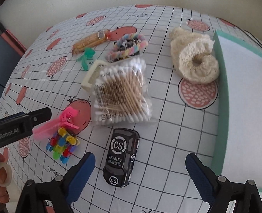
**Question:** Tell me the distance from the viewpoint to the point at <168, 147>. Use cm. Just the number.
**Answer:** 15.4

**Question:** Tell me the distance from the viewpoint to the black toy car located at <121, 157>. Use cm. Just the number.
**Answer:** 14.2

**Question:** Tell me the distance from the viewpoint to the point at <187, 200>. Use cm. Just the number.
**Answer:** 11.7

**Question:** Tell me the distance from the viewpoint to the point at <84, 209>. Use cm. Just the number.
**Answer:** 13.7

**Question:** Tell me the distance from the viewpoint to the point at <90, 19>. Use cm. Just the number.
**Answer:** 39.7

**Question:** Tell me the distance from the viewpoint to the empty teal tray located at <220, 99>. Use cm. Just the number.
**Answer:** 15.5

